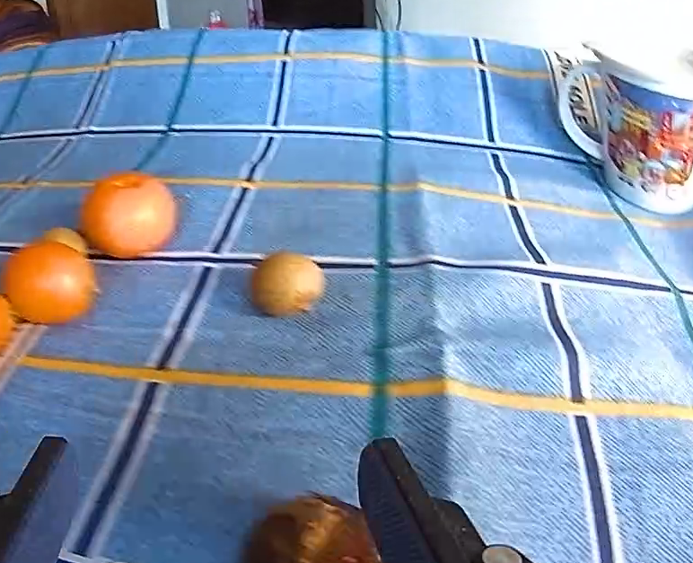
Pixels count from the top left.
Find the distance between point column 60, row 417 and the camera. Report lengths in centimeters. 16.7 centimeters.
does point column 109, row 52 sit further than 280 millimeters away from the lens Yes.
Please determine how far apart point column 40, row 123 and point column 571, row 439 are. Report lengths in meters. 0.426 meters.
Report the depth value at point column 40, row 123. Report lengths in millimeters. 384 millimeters.
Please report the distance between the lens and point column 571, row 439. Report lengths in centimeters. 17.5 centimeters.
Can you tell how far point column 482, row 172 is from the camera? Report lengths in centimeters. 34.2 centimeters.
